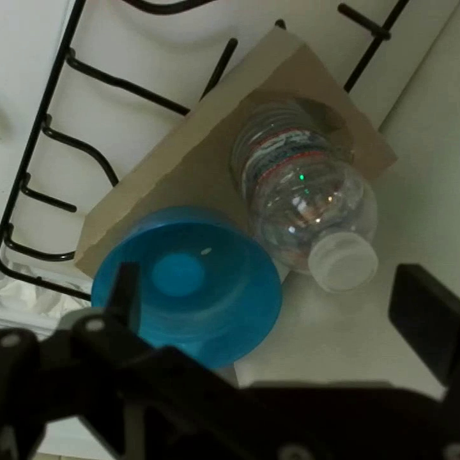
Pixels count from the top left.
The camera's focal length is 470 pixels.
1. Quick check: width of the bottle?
Approx. 6.5 centimeters.
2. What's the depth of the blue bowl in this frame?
Approx. 34.6 centimeters.
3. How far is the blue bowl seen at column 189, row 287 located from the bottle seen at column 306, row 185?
Approx. 13.4 centimeters.
